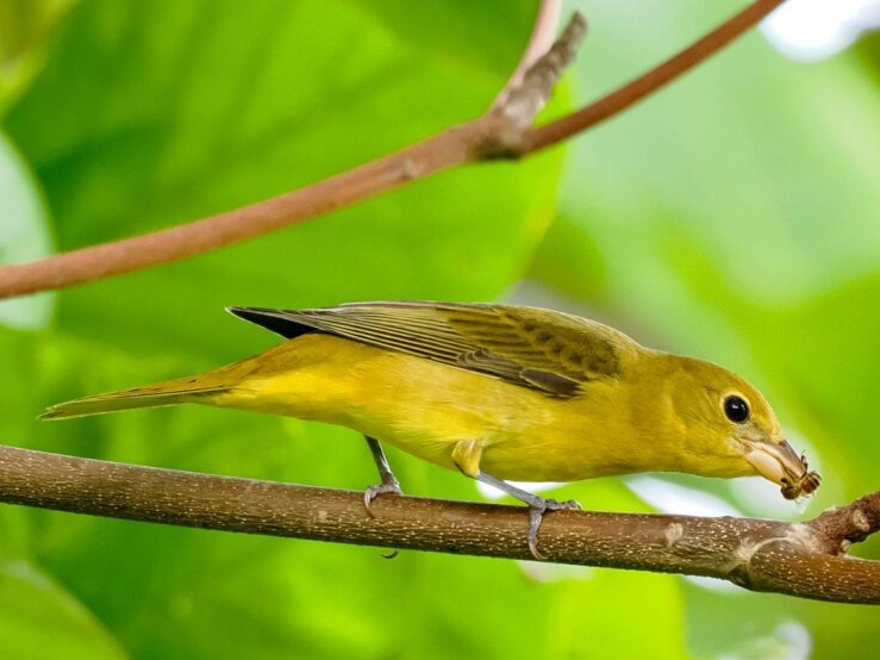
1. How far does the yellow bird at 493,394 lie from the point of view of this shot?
That's 51.6 centimetres.
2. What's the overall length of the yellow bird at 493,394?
About 17.0 centimetres.
